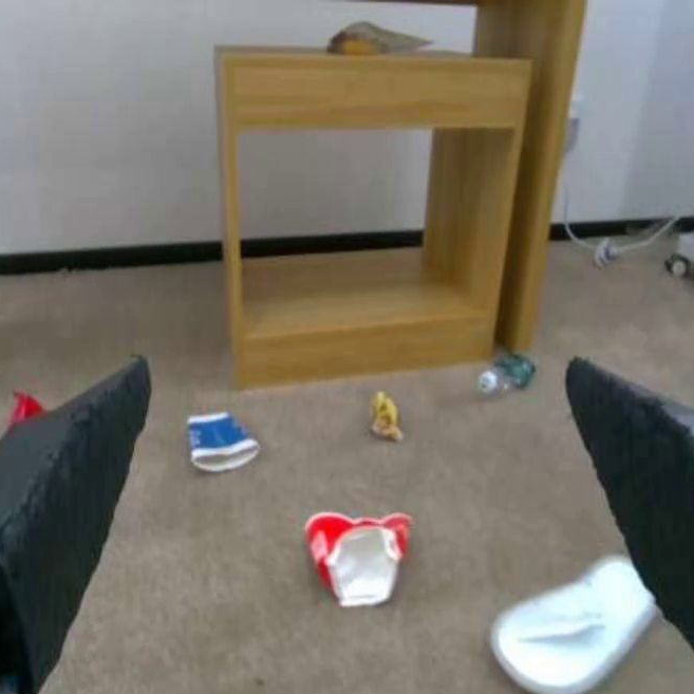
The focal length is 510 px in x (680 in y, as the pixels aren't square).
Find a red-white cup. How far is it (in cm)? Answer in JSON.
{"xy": [358, 552], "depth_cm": 67.5}
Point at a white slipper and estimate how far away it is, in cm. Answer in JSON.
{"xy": [559, 642], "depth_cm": 60.8}
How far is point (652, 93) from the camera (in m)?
1.715
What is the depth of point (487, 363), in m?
1.151
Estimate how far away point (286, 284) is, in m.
1.232
